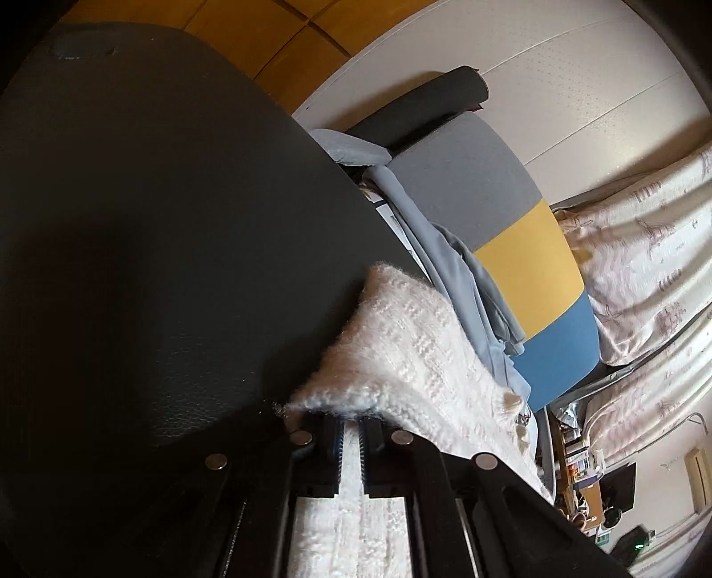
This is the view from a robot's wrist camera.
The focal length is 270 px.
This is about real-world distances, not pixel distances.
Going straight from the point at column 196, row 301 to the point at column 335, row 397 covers 6.9 centimeters.
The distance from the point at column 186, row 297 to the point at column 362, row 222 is 20.1 centimeters.
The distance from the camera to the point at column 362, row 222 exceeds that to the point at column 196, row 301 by 16.4 centimeters.
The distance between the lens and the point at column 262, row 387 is 10.7 centimeters.
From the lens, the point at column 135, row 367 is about 6.9 centimeters away.
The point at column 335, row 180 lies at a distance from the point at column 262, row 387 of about 23.4 centimeters.
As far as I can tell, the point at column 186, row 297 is 9.6 centimeters from the camera.
